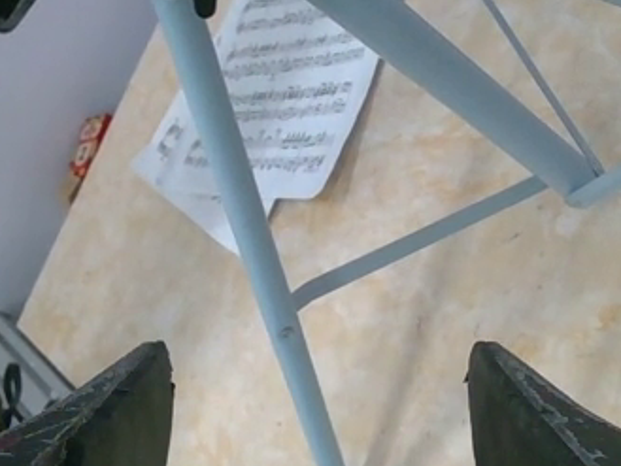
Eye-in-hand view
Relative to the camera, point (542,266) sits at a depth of 402 mm.
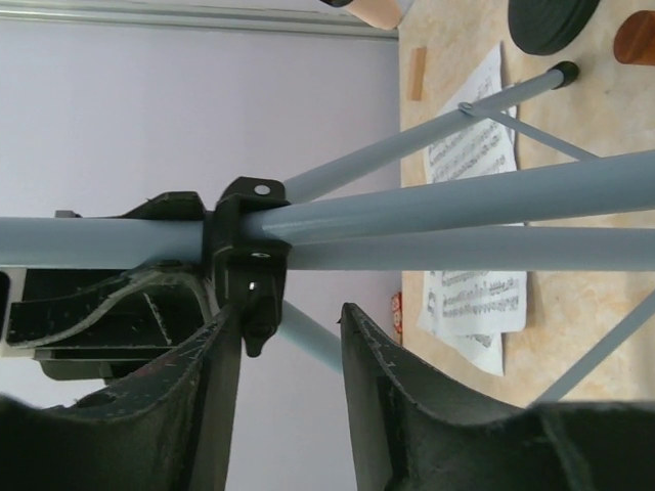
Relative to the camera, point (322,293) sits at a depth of 806 mm.
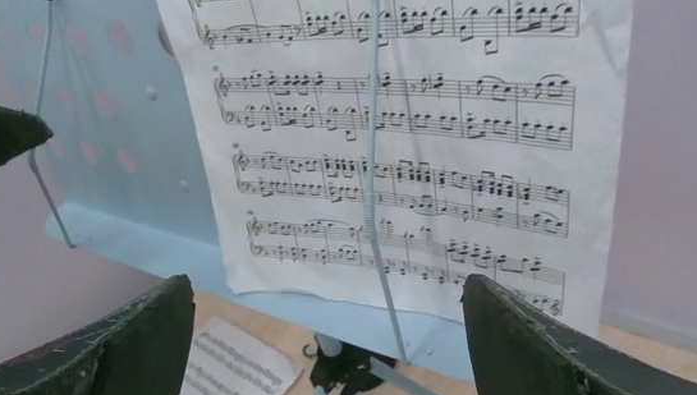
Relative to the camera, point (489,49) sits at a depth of 208 mm.
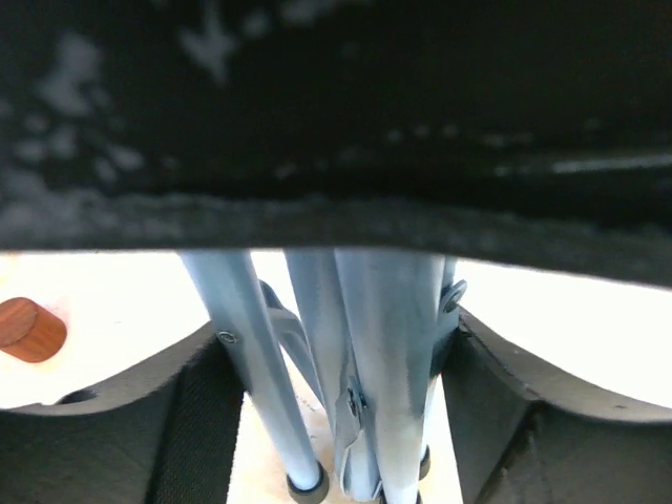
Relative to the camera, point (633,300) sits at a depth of 268 mm.
